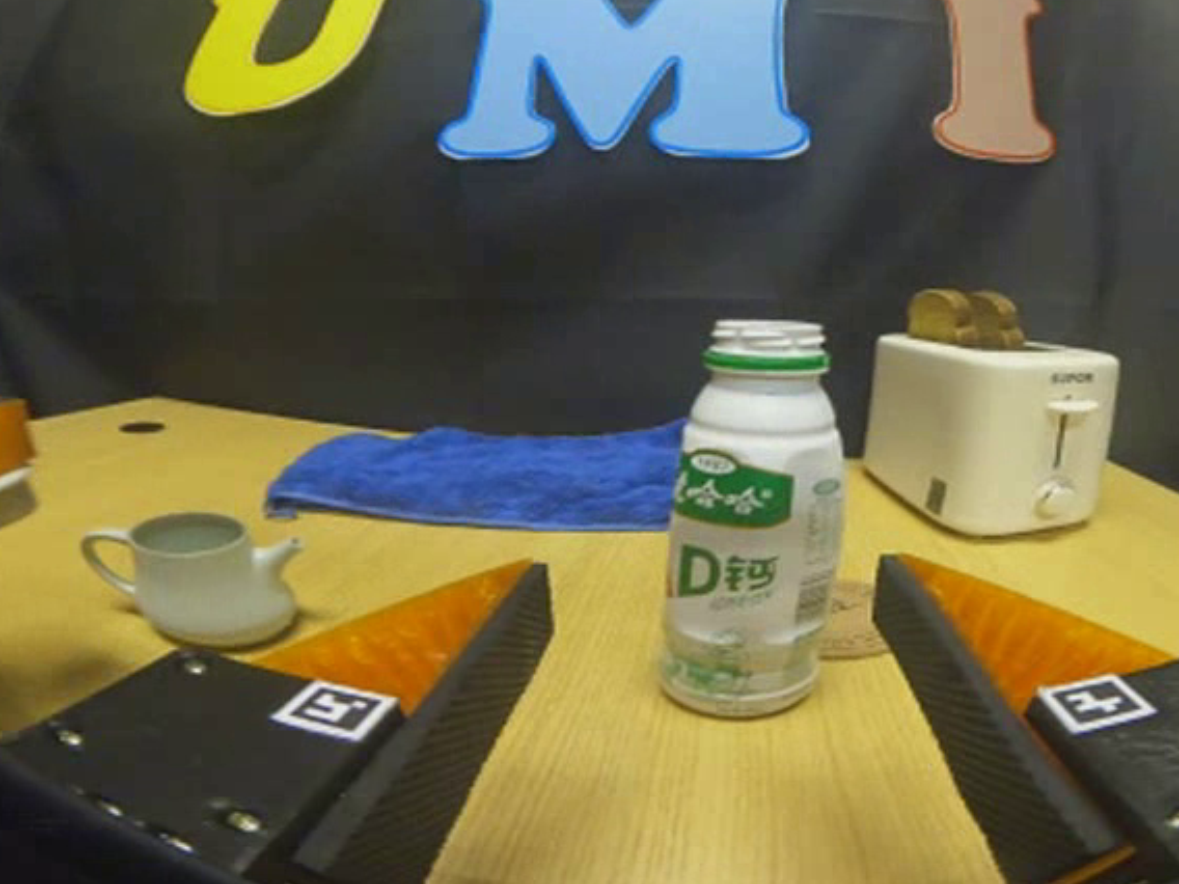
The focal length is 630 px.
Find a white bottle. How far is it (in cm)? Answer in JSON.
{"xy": [750, 526], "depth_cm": 19.9}
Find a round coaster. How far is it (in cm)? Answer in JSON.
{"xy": [852, 619], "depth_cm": 29.8}
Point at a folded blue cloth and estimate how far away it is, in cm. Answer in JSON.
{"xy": [472, 478], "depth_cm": 45.1}
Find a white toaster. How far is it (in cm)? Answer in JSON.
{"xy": [993, 430], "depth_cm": 39.4}
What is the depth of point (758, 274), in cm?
60.5
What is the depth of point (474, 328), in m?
0.624
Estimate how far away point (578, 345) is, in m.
0.622
